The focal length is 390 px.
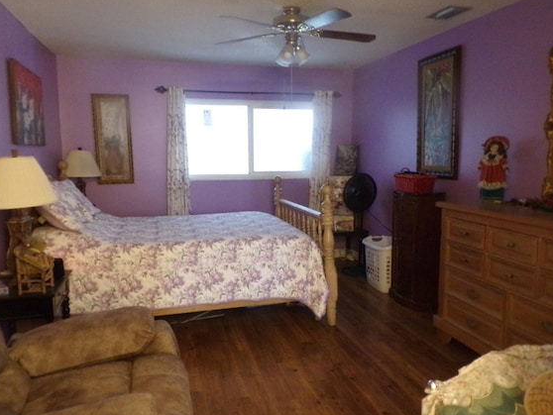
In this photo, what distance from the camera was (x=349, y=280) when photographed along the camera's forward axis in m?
4.16

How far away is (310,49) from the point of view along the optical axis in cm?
385

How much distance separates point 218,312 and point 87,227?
49.2 inches

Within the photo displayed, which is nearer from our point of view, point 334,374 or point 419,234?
point 334,374

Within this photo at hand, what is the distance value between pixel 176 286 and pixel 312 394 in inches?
46.5

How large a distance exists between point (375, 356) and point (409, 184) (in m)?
1.44

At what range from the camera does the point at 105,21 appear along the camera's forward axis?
3013 millimetres

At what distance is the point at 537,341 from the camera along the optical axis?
2085 millimetres

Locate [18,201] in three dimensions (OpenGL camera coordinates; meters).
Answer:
(-1.32, 0.03, -2.00)

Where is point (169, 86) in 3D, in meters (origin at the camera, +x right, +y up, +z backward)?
(-1.21, 1.37, -4.39)

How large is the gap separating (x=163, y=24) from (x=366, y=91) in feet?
8.43

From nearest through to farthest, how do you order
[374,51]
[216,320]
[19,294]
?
[19,294] → [216,320] → [374,51]

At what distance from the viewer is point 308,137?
16.2ft

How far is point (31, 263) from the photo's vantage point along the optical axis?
84.5 inches

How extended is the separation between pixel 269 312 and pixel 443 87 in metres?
2.48

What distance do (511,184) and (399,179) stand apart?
2.81ft

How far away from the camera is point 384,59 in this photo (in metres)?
4.30

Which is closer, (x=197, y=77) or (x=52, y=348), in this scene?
(x=52, y=348)

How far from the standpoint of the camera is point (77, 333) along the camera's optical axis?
162 centimetres

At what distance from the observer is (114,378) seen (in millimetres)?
1486

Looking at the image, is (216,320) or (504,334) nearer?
(504,334)

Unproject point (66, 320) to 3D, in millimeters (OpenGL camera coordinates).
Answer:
(-925, -498, -1725)

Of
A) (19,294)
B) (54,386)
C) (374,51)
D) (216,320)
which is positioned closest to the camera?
(54,386)
